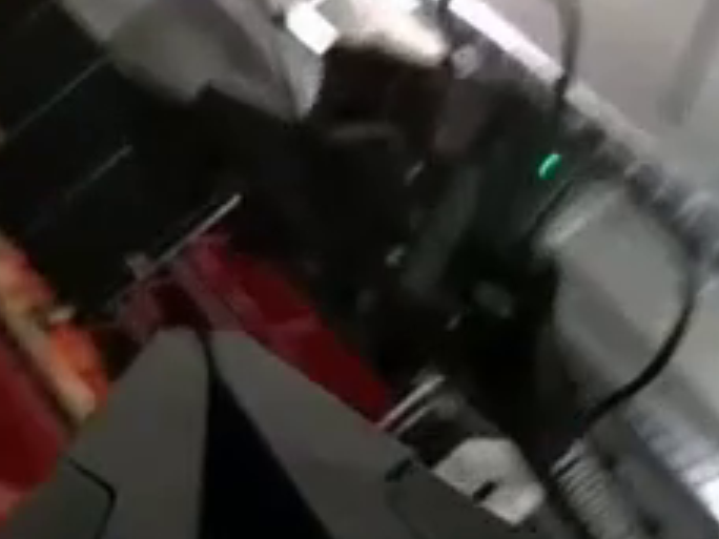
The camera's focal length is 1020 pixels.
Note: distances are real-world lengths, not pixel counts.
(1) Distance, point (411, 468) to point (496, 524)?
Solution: About 0.011 m.
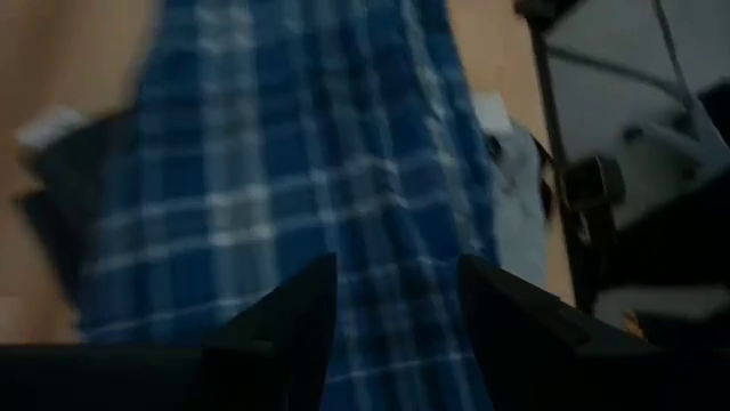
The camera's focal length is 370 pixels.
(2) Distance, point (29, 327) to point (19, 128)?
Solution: About 0.135 m.
